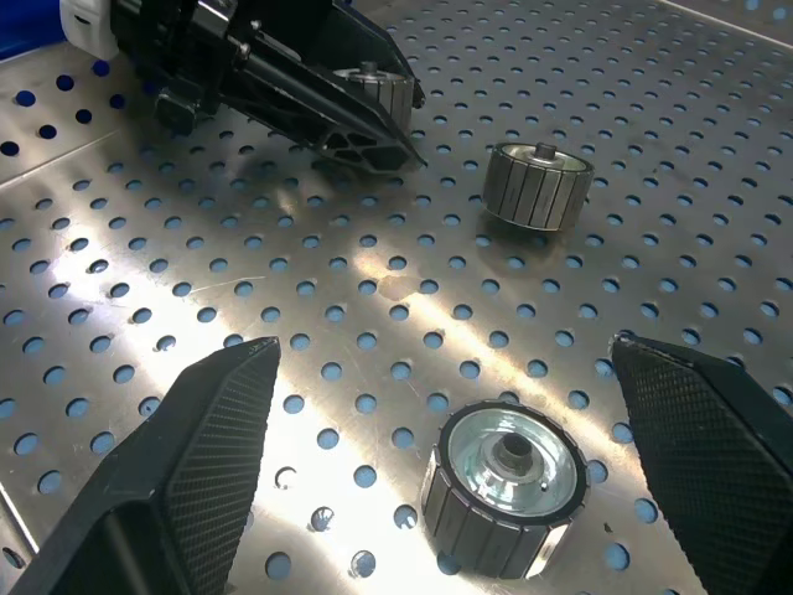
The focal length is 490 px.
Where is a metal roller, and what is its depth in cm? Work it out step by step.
Position in the image: (535, 185)
Opposite edges: (488, 175), (586, 196)
Span in pixels = sqrt((586 - 488)**2 + (196 - 175)**2) = 100 px
Actual span ~ 3.7 cm
Distance from the camera = focal length * actual span / span in pixels = 490 * 3.7 / 100 = 18.1 cm
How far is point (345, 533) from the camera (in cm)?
13.0
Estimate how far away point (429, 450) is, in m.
0.145
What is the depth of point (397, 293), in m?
0.180
